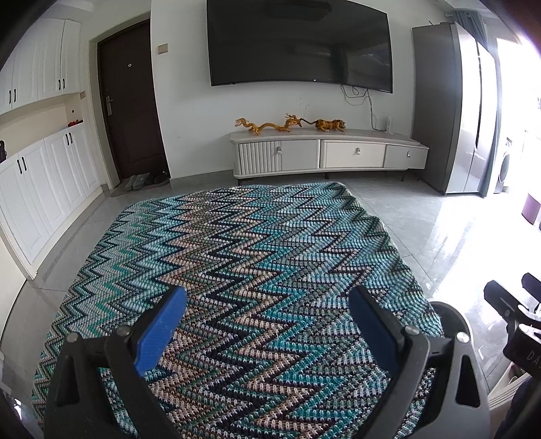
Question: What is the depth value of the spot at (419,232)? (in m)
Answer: 1.045 metres

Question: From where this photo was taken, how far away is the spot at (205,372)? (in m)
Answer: 0.165 metres

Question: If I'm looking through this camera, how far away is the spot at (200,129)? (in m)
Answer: 1.462 metres

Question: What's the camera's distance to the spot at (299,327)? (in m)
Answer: 0.210 metres

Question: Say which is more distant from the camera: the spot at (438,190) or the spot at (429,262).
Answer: The spot at (438,190)

